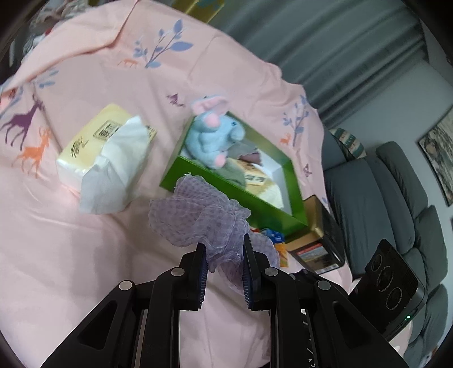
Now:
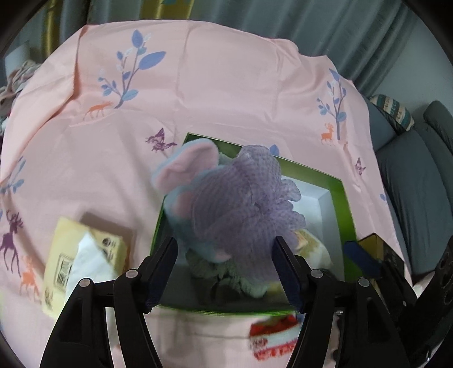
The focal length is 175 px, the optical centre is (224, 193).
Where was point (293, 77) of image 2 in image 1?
[271, 93]
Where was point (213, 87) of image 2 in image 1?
[214, 81]
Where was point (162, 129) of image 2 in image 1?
[177, 94]
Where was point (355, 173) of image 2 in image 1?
[303, 173]
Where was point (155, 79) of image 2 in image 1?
[178, 61]
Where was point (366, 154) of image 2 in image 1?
[314, 164]
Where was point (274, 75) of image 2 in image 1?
[258, 87]
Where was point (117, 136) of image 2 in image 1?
[146, 85]
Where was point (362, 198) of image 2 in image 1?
[306, 190]
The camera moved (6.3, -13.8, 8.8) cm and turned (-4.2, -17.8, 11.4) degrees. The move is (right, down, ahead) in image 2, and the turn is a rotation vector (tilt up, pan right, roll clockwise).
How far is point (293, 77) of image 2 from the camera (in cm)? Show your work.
Match in image 1: (271, 93)
Lens distortion: too large to triangulate
Depth by eye ≈ 36.8 cm
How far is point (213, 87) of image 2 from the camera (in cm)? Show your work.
Match in image 1: (214, 81)
Lens distortion: too large to triangulate
Depth by eye ≈ 34.7 cm
